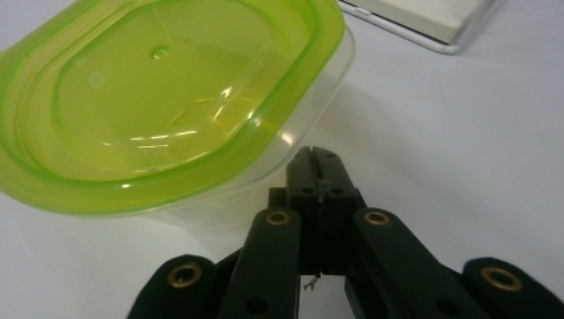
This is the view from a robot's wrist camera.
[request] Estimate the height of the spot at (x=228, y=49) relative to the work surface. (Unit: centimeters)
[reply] 0.0 cm
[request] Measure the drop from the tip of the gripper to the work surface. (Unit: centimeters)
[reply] 1.6 cm
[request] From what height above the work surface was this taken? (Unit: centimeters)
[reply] 11.8 cm
